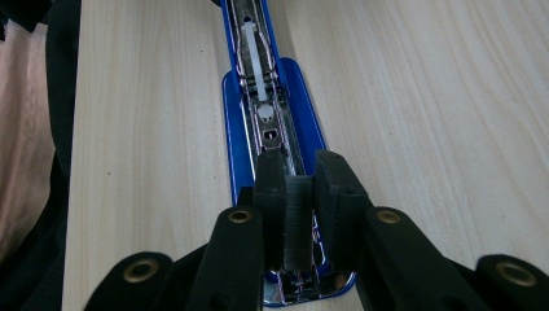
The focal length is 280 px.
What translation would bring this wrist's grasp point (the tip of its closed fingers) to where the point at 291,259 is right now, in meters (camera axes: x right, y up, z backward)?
(-0.003, -0.029, 0.018)

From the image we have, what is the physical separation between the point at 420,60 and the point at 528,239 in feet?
0.359

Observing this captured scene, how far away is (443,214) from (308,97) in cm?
9.4

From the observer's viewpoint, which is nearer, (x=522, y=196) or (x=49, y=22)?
(x=522, y=196)

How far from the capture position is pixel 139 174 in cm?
17.3

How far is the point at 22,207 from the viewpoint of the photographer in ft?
0.661

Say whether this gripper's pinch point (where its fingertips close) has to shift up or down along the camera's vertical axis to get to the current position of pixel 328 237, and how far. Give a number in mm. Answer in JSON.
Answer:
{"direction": "down", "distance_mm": 17}

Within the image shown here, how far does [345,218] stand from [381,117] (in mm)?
105

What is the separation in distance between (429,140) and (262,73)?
0.323 ft

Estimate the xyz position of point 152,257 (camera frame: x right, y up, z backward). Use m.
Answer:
(-0.026, -0.022, -0.060)

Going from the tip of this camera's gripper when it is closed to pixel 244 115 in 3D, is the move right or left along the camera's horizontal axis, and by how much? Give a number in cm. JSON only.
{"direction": "left", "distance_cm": 2.5}

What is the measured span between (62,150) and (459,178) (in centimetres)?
27.2

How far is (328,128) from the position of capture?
165mm

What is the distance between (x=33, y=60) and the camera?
8.87 inches

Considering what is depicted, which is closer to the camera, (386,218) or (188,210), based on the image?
(386,218)

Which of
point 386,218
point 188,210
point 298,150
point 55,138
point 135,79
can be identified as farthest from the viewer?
point 55,138

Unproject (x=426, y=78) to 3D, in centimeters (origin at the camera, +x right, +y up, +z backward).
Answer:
(9.0, 4.5, -16.5)

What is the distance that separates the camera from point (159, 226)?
16.2cm

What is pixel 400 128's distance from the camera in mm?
159

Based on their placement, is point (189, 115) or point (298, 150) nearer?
point (298, 150)

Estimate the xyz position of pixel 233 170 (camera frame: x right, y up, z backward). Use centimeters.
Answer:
(-2.2, -0.8, -15.3)

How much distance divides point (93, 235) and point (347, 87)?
0.176 meters

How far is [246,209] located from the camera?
7.4 centimetres

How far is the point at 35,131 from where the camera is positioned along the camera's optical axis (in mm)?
213

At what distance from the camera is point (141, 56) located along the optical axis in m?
0.198

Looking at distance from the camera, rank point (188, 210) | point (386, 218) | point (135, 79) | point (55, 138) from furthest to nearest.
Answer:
1. point (55, 138)
2. point (135, 79)
3. point (188, 210)
4. point (386, 218)

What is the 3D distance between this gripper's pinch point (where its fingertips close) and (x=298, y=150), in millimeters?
28
